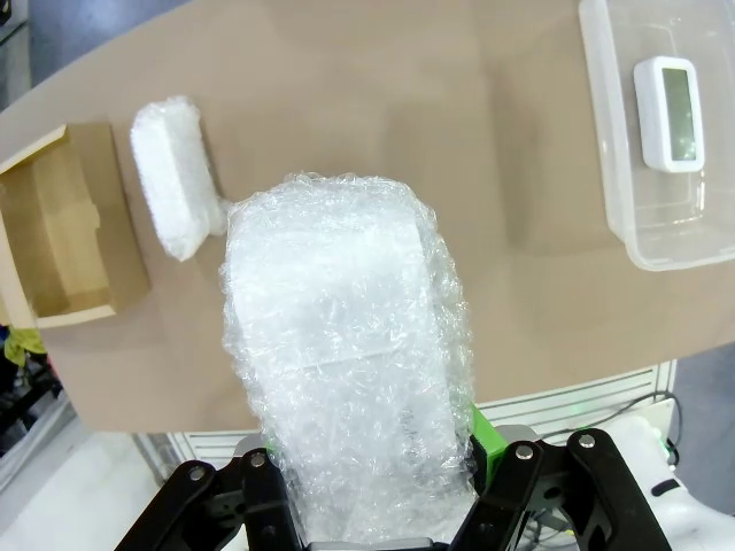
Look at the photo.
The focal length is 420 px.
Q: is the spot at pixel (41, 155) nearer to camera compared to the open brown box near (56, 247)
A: Yes
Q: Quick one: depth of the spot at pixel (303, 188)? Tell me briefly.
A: It's roughly 10.0 centimetres from the lens.
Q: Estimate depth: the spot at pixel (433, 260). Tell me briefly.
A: I'd estimate 9.3 centimetres.
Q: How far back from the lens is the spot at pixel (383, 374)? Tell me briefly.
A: That's 9.4 centimetres.
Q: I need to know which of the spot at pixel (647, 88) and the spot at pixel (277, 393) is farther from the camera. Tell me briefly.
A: I'd go with the spot at pixel (647, 88).
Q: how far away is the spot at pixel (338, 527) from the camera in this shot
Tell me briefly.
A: 10.8 centimetres.
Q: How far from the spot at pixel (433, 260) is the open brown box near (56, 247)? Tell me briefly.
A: Somewhere around 65.4 centimetres.
